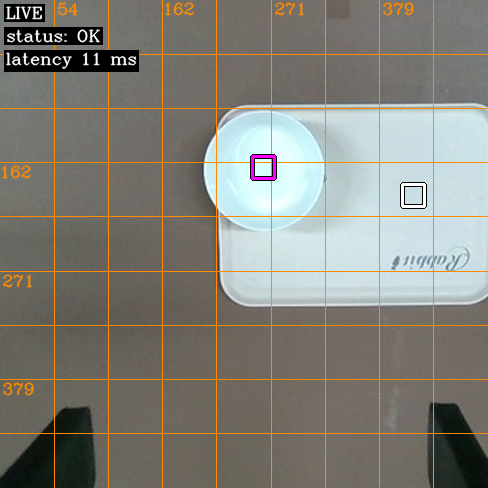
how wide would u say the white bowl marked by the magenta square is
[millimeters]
119 millimeters
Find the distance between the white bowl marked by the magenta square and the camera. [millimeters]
595 millimeters
